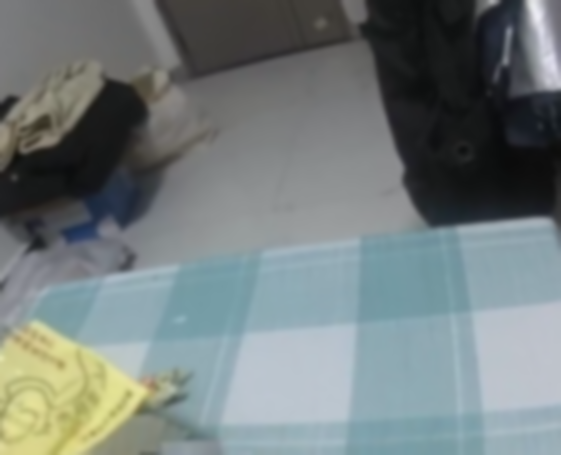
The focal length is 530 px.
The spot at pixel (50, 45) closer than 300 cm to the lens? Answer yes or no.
yes

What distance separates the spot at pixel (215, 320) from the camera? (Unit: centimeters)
36.1

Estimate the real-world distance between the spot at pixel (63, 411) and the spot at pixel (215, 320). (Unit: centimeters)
17.1

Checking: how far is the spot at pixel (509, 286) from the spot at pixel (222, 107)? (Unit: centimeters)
188.1

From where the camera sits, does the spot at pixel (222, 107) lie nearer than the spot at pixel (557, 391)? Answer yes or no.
no

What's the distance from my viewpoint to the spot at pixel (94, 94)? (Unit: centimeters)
132.2

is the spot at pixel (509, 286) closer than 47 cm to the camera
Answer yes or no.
yes

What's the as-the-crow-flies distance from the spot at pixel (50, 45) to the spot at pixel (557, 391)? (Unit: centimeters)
193.3

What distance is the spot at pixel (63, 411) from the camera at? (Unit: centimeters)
19.6

